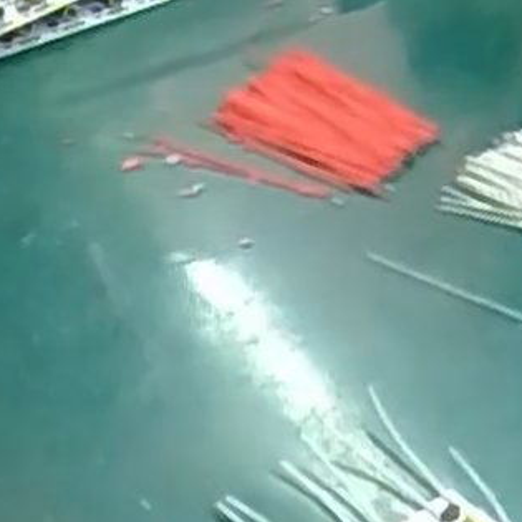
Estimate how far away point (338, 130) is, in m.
0.499
